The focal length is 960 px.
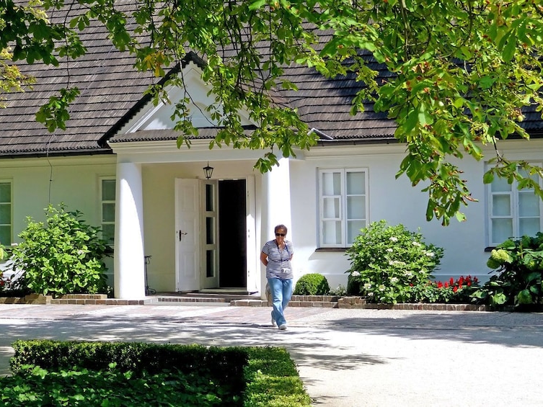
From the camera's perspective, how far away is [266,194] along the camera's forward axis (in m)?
19.8

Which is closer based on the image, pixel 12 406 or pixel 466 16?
pixel 12 406

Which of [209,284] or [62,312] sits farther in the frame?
[209,284]

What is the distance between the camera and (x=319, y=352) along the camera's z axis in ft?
40.6

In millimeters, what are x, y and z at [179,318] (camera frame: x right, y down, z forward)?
(-1662, 2078, 17249)

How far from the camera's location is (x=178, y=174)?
882 inches

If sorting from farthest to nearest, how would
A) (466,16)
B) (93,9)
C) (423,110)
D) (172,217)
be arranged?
(172,217) → (93,9) → (466,16) → (423,110)

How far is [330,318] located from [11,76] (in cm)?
832

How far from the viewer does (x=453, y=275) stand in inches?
787

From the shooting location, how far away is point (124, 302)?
20.4 m

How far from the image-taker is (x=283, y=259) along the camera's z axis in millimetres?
15339

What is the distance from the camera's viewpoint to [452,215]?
25.5ft

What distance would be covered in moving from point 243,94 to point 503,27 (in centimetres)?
620

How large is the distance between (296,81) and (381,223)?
457cm

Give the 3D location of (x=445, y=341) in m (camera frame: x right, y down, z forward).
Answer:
(2.44, 1.94, 13.49)

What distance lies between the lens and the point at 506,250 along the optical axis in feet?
60.1

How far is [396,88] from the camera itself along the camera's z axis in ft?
22.3

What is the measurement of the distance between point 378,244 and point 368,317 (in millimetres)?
2377

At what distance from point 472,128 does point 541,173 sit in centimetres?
104

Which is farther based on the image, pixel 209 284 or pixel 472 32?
pixel 209 284

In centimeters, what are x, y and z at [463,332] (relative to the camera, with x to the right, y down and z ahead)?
(293, 197, 1466)

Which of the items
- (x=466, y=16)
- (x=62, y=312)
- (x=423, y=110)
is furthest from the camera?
(x=62, y=312)

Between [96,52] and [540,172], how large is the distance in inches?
686
